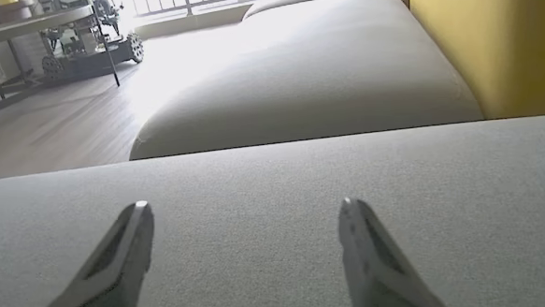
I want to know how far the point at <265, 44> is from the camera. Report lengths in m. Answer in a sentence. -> The depth of the point at <265, 44> is 1.12 metres.
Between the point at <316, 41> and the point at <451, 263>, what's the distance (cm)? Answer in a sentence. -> distance from the point at <316, 41> to the point at <451, 263> is roughly 79 centimetres
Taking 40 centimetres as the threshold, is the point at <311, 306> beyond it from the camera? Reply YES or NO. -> NO.
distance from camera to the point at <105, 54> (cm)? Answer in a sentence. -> The camera sees the point at <105, 54> at a depth of 307 centimetres.
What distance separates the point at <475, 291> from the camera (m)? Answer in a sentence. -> Measured from the camera, the point at <475, 291> is 0.28 metres away.
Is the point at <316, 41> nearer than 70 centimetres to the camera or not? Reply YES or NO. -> NO.
